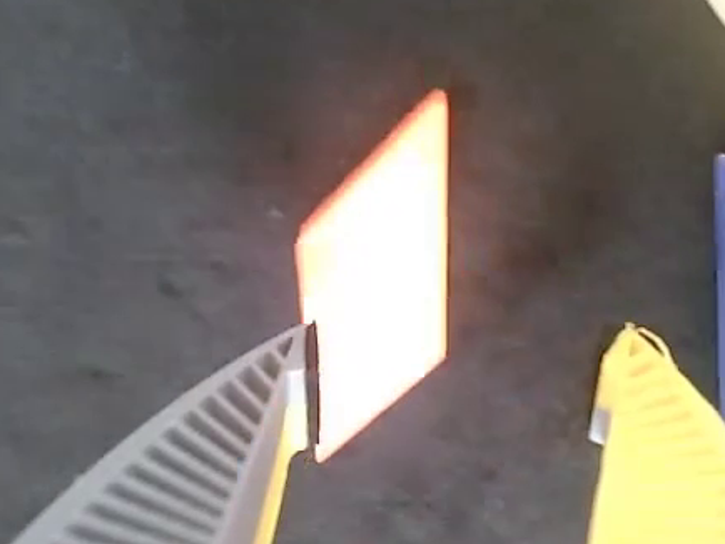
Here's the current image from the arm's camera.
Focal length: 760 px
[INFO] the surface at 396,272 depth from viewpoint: 135 mm
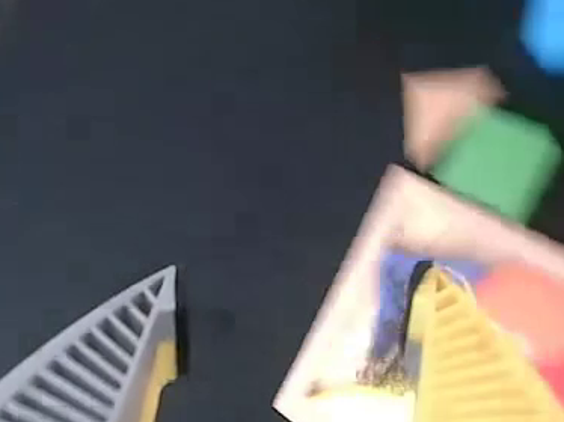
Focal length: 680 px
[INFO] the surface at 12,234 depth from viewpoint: 374 mm
